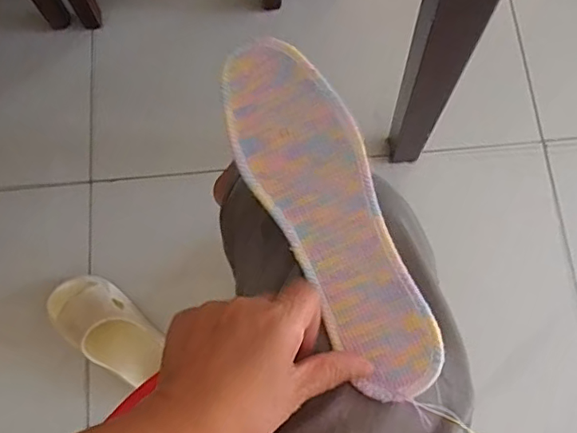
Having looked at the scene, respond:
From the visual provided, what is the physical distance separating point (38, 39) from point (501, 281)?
0.957 m

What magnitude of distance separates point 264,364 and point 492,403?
746 millimetres

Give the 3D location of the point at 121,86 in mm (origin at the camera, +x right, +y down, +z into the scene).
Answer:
(-310, -241, 1009)

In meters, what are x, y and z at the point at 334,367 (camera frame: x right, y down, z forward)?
(0.026, 0.084, 0.307)

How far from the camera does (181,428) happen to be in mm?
256

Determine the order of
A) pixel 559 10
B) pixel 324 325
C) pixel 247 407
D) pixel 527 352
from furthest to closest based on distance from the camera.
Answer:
pixel 559 10 > pixel 527 352 > pixel 324 325 > pixel 247 407

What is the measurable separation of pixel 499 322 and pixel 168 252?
1.916ft

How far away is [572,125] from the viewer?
118.9 cm

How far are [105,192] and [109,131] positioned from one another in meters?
0.115

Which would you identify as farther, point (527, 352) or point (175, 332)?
point (527, 352)

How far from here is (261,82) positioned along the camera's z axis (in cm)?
37.5

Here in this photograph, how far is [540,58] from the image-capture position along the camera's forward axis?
1200 millimetres

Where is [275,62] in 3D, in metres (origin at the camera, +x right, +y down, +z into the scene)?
(-0.009, -0.104, 0.373)

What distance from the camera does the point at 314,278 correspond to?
34.2 centimetres

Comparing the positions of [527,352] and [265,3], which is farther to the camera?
[265,3]

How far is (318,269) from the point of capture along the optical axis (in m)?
0.343

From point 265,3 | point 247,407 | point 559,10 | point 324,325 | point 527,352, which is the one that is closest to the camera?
point 247,407

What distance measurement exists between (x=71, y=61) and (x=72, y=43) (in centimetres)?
3.7

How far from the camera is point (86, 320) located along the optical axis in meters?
0.864

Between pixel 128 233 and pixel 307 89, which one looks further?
pixel 128 233

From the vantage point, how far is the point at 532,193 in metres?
0.948

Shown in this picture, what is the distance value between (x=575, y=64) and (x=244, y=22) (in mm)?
700

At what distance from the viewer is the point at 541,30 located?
46.62 inches
